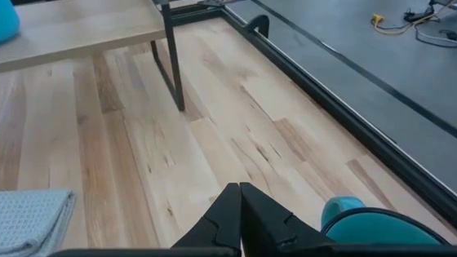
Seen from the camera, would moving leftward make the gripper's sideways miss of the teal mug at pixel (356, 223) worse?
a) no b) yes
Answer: b
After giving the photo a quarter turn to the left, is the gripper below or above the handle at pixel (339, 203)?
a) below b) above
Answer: a
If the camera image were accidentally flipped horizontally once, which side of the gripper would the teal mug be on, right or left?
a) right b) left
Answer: b
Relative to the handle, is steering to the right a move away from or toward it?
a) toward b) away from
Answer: a
